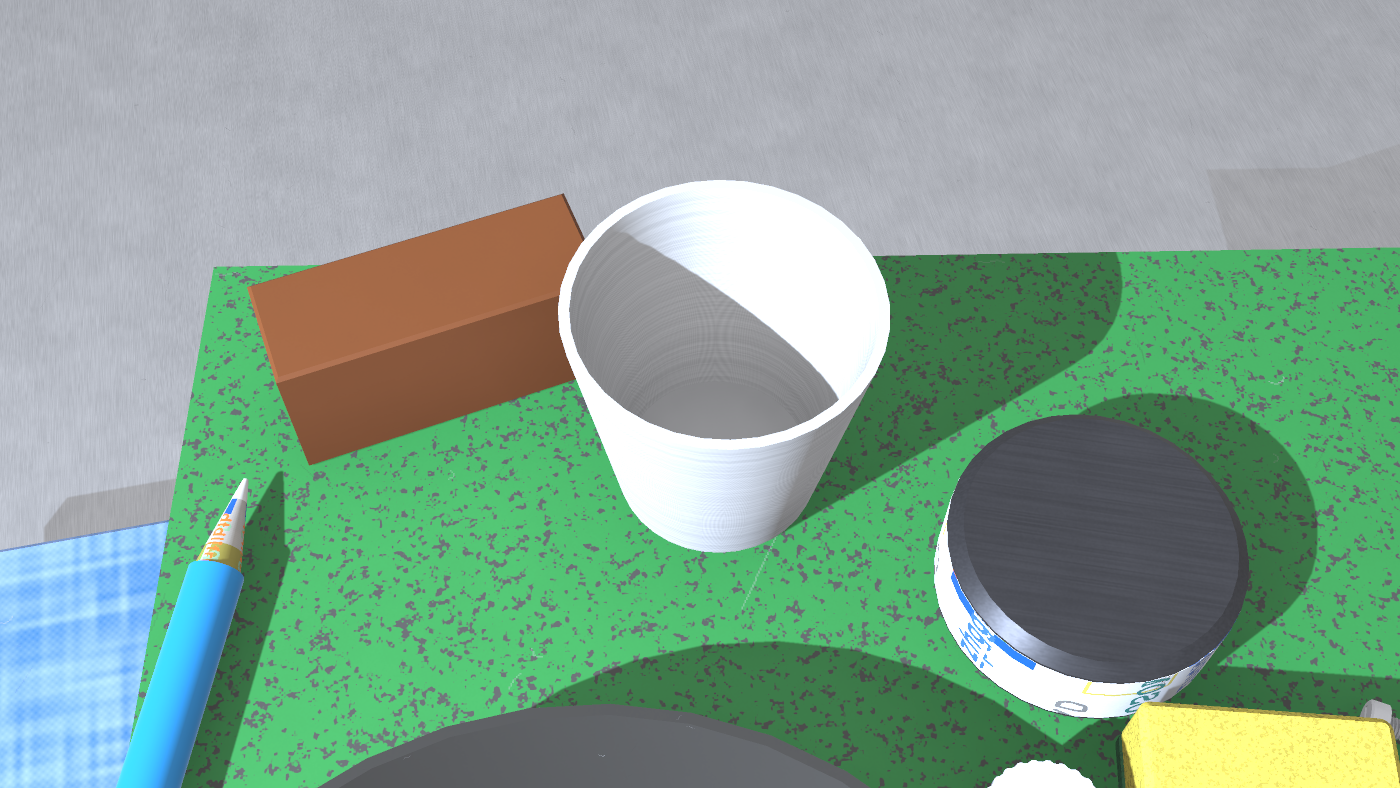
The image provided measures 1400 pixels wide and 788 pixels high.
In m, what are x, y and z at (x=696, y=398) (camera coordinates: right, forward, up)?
(-0.001, 0.489, -0.001)

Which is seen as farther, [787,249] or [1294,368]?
[1294,368]

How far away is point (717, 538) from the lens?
17.79 inches

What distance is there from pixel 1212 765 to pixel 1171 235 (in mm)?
1259

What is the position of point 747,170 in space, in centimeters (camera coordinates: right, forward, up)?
(5.0, 162.0, 23.7)

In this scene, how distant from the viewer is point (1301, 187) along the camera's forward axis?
1.618 meters

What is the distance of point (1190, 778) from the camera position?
0.399 metres

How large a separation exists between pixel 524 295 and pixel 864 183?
1.195m

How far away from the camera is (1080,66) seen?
5.609 ft

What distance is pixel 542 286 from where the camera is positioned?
0.457m

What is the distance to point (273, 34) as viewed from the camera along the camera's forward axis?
5.640 ft

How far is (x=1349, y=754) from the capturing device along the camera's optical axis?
1.322ft

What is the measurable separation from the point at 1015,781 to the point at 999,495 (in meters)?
0.082

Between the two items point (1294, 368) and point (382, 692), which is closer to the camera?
point (382, 692)

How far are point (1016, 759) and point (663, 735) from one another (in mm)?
108

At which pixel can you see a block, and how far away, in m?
(420, 328), 0.448 m

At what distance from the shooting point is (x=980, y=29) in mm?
1739

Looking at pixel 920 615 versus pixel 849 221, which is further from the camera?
pixel 849 221
